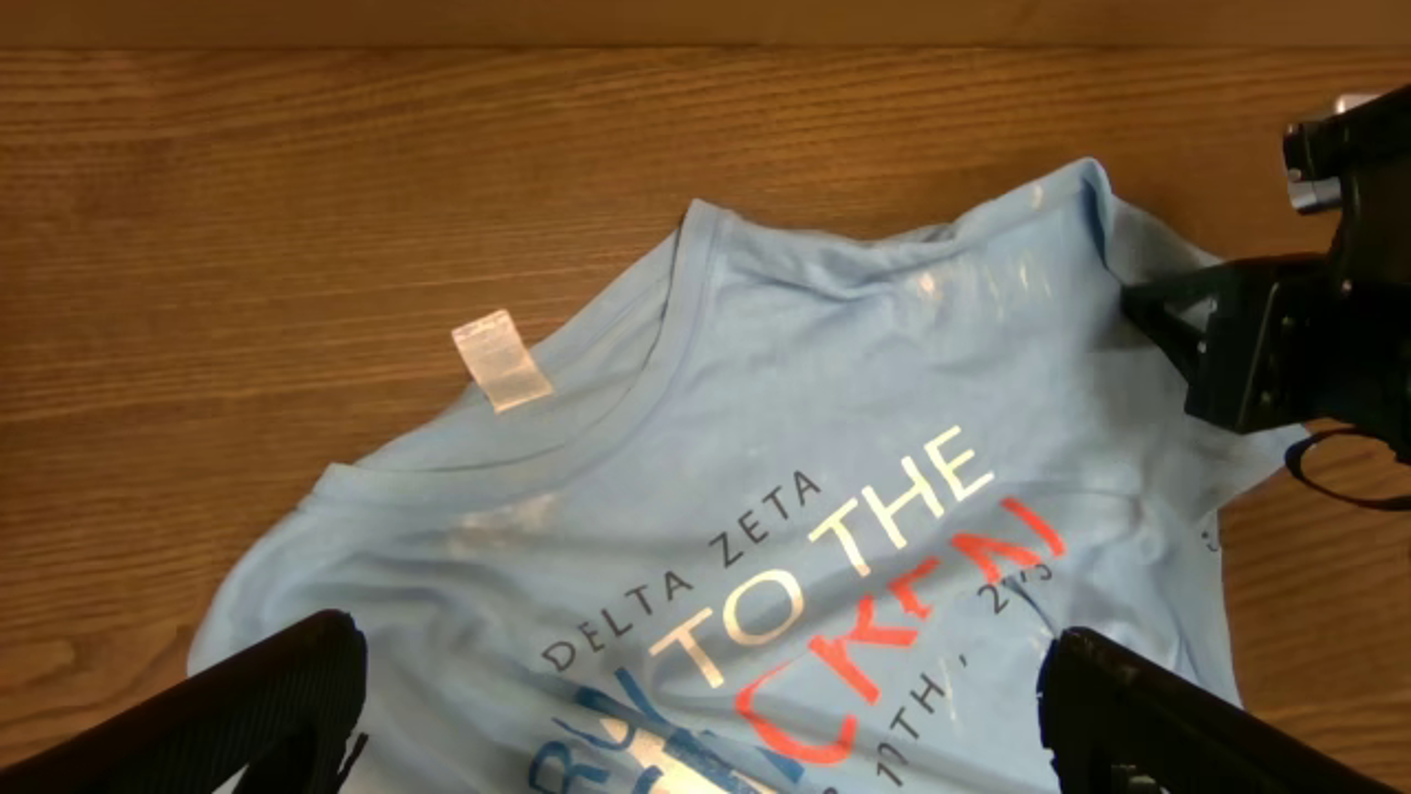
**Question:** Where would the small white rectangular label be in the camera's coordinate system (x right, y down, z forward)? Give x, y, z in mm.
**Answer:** (-97, -22, 324)

